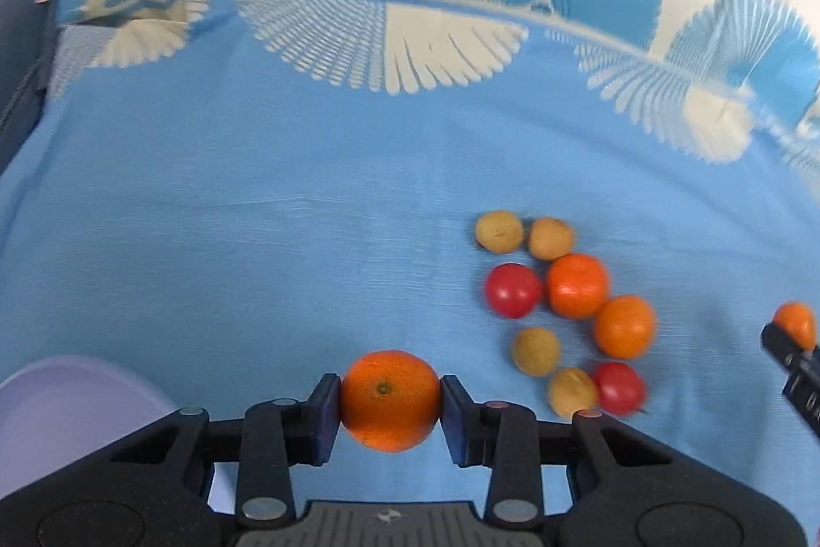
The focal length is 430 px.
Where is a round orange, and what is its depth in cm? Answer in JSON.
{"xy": [391, 392], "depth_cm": 12.4}
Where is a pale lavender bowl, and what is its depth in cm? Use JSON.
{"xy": [49, 415], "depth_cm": 16.5}
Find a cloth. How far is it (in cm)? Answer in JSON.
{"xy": [290, 243], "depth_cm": 23.4}
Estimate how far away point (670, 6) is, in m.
0.30
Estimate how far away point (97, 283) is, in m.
0.21
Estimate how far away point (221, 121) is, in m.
0.26
